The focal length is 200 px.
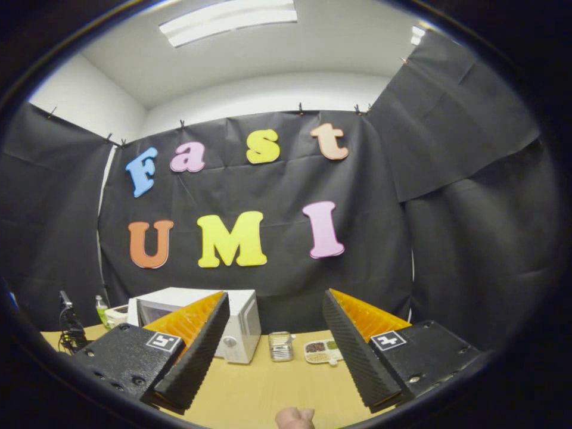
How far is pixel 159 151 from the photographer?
99.7cm

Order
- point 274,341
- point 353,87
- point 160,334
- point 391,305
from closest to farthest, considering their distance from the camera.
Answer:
point 160,334, point 274,341, point 391,305, point 353,87

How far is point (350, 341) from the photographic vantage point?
8.0 cm

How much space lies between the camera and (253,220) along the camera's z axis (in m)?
0.91

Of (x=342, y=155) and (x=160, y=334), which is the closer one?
(x=160, y=334)

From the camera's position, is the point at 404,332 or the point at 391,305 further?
the point at 391,305

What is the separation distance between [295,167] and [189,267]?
803mm

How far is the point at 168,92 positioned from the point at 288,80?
1.35 meters

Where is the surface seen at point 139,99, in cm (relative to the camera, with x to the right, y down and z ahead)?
(-166.6, -157.4, 132.6)

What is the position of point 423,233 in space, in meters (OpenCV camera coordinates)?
(0.642, 0.093, 0.716)

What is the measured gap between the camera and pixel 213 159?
998 millimetres

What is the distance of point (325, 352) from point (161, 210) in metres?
1.10

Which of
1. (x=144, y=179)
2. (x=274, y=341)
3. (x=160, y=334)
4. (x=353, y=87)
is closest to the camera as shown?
(x=160, y=334)

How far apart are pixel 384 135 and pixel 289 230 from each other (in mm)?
846

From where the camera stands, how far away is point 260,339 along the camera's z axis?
604 millimetres

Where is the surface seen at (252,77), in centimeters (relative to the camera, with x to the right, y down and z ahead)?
(-31.3, -167.6, 151.6)

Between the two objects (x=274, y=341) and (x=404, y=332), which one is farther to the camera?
(x=274, y=341)

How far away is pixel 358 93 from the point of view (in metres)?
1.38

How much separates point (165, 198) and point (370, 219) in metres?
1.11

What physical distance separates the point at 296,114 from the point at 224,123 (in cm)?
46.5

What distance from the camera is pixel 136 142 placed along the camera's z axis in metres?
0.97

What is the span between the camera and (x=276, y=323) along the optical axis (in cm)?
76.1

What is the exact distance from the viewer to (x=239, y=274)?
0.84 metres
